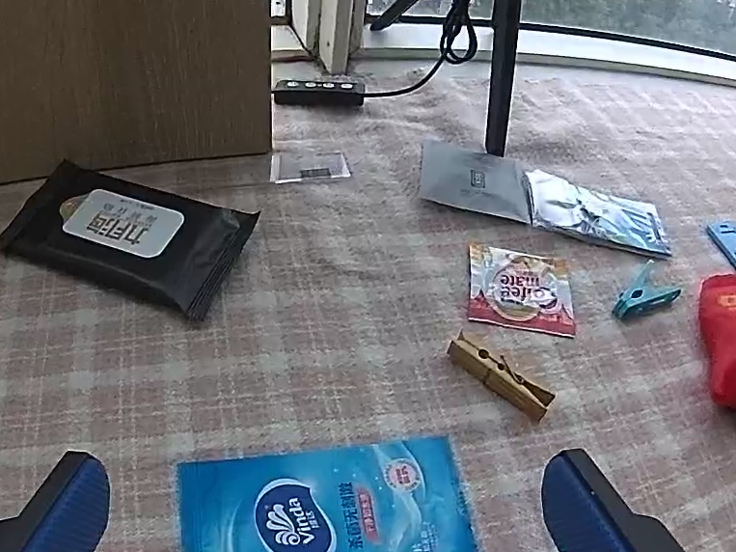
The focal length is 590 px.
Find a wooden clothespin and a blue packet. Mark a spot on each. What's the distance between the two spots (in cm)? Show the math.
Wooden clothespin: at (467, 351), depth ≈ 28.7 cm
Blue packet: at (348, 517), depth ≈ 23.7 cm
Difference in the image plane ≈ 8.9 cm
Depth difference = 28.7 - 23.7 = 5.0 cm
Straight-line distance = √(difference in the image plane² + depth difference²) = √(8.9² + 5.0²) = 10.2 cm
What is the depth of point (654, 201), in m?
0.406
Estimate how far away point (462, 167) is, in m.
0.388
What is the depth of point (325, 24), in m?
0.455
